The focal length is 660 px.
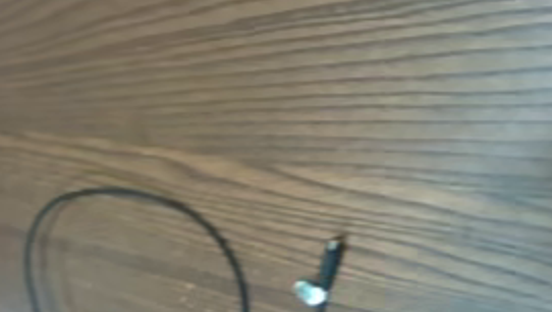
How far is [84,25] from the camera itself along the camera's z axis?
0.444 m

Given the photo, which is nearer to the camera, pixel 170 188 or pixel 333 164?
pixel 333 164

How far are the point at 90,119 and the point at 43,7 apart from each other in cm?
8.3

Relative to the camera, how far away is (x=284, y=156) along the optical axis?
0.374 m

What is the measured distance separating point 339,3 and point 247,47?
6.1 cm

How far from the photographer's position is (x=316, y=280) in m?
0.369

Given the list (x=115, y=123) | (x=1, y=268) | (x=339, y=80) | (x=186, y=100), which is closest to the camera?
(x=339, y=80)

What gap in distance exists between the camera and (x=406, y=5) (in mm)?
331

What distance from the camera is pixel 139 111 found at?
42.6 cm

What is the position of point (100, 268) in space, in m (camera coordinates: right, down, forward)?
(-0.120, 0.078, 0.458)

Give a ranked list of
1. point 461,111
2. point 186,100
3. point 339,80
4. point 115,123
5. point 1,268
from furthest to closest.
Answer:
1. point 1,268
2. point 115,123
3. point 186,100
4. point 339,80
5. point 461,111

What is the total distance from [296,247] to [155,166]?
4.30 inches

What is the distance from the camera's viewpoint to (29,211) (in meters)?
0.489

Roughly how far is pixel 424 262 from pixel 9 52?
1.078 ft

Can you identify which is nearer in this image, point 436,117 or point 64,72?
point 436,117

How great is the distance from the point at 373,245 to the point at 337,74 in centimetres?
9.3

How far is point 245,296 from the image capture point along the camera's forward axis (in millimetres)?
396

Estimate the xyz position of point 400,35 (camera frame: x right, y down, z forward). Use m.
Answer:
(0.062, -0.059, 0.333)

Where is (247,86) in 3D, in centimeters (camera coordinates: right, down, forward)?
(-1.5, -3.9, 38.3)

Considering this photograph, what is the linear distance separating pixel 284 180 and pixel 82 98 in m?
0.161

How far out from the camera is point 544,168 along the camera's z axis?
301mm

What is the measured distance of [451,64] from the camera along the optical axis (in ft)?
1.053

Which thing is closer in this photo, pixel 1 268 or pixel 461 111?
pixel 461 111
